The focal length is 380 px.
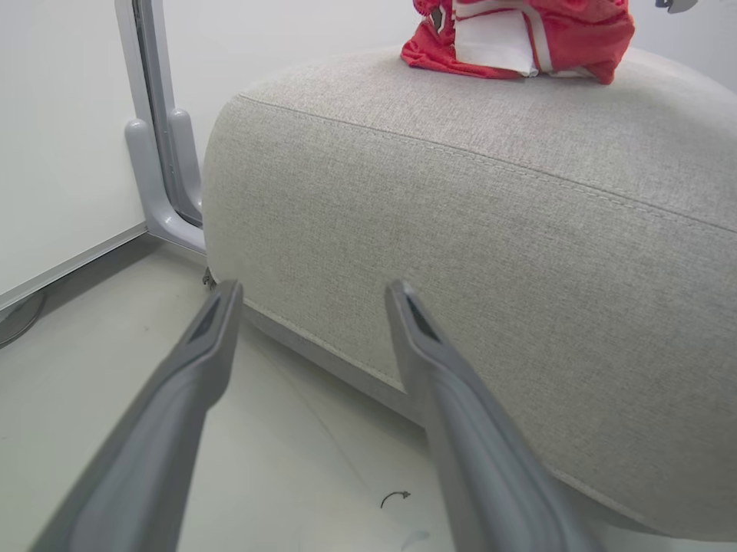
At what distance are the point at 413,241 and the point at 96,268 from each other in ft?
1.945

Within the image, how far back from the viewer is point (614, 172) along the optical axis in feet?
0.775

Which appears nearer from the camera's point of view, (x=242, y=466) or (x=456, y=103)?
(x=456, y=103)

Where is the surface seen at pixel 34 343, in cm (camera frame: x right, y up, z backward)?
(-45.9, -9.5, -46.3)

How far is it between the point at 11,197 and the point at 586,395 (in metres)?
0.610

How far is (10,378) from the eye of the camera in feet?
1.380

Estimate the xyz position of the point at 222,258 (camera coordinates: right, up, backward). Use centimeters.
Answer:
(-16.2, 1.9, -40.2)

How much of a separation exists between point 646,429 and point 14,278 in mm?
663

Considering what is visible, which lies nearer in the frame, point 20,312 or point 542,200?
point 542,200

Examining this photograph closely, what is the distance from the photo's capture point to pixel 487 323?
10.89 inches

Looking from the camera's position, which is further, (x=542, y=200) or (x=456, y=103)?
(x=456, y=103)

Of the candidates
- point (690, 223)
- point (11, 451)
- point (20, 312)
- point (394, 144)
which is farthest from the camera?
point (20, 312)

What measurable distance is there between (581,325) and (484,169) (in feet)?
0.378

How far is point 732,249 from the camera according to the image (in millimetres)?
213

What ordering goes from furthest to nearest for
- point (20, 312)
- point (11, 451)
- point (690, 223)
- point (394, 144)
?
point (20, 312) > point (11, 451) > point (394, 144) > point (690, 223)

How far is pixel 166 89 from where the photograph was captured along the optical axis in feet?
1.743

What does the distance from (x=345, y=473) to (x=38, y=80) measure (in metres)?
0.563

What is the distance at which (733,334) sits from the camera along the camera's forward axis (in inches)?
8.46

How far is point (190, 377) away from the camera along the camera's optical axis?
6.9 centimetres

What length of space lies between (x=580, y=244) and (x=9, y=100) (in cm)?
56.2

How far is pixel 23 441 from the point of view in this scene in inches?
14.52

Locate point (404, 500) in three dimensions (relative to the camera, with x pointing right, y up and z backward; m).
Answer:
(0.037, -0.231, -0.395)

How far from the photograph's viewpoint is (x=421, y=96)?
29.2 centimetres
